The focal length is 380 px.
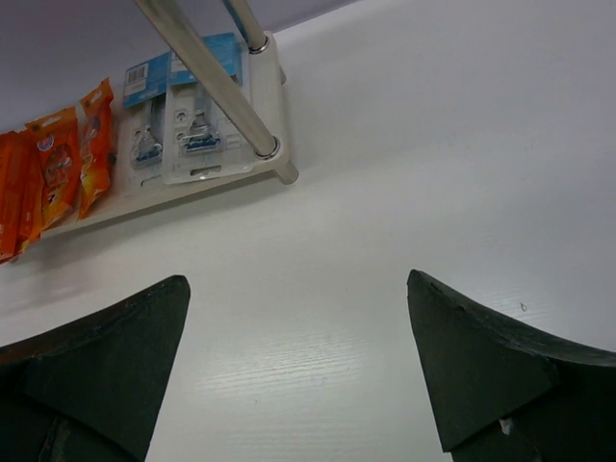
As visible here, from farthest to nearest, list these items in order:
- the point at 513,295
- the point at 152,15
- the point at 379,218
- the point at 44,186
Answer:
the point at 44,186 → the point at 379,218 → the point at 513,295 → the point at 152,15

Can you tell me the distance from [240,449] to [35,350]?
1.148ft

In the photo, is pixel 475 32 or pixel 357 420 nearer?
pixel 357 420

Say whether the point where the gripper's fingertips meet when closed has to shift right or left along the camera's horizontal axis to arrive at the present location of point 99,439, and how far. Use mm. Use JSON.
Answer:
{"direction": "left", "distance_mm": 43}

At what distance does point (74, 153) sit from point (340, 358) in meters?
0.42

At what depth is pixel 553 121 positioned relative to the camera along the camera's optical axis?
0.39m

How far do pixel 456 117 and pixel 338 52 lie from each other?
7.60 inches

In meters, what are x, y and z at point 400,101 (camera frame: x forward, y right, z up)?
(0.452, 0.109, 0.158)

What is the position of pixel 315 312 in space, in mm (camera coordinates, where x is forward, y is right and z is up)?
(396, 6, -81)

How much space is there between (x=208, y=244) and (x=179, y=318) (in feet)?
1.11

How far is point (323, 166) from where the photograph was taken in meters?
0.46

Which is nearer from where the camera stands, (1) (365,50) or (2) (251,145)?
(2) (251,145)

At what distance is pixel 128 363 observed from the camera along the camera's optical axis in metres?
0.10

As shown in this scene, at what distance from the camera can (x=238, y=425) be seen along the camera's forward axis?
380 mm

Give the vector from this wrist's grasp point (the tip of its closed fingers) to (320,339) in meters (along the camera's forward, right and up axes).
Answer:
(0.235, 0.015, -0.087)

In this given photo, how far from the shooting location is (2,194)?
449 millimetres

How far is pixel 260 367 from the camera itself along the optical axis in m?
0.39

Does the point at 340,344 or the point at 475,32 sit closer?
the point at 340,344

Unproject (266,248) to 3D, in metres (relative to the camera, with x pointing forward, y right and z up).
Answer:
(0.441, -0.050, -0.017)

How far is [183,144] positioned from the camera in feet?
1.38

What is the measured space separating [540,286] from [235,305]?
12.03 inches

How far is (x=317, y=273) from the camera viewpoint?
1.345 feet

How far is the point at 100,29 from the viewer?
0.54 m

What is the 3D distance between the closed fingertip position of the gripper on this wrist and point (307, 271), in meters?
0.27

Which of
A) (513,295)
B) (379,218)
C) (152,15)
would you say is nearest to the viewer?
(152,15)

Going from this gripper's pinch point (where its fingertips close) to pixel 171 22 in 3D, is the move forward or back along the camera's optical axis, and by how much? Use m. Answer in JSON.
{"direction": "forward", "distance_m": 0.102}

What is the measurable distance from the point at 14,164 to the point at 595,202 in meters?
0.65
